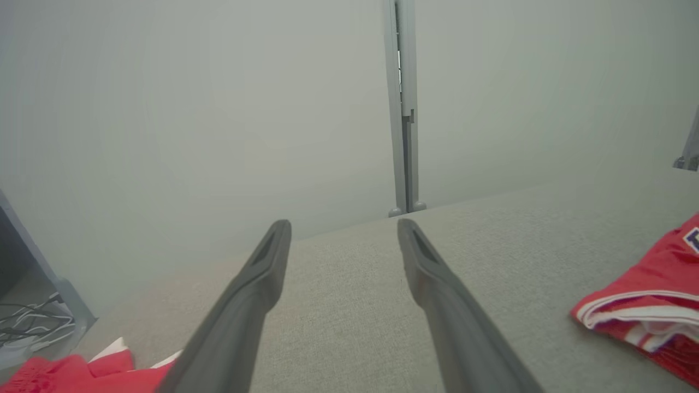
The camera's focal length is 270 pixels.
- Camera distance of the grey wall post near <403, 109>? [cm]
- It's roughly 68.5 cm from the lens.
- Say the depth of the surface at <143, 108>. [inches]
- Estimated at 22.6 in.
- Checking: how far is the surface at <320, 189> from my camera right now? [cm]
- 71.9 cm from the camera.
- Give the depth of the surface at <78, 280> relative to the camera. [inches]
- 27.1 in.
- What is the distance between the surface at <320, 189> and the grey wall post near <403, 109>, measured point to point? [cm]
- Just about 29.8 cm.
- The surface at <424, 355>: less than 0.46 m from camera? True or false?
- true
